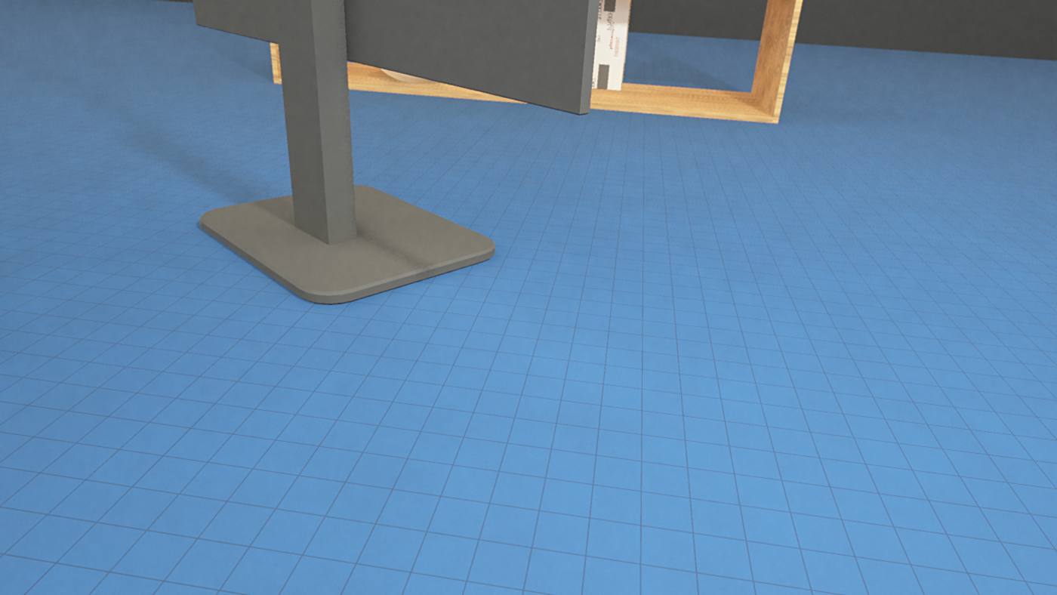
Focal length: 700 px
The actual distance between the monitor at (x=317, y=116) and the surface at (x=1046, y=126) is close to one hundred thirty-six centimetres.
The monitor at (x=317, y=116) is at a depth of fifty-one centimetres.
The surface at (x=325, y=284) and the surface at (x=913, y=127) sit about one hundred twelve centimetres from each other.
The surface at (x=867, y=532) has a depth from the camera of thirty-one centimetres.
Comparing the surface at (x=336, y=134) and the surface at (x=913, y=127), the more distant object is the surface at (x=913, y=127).
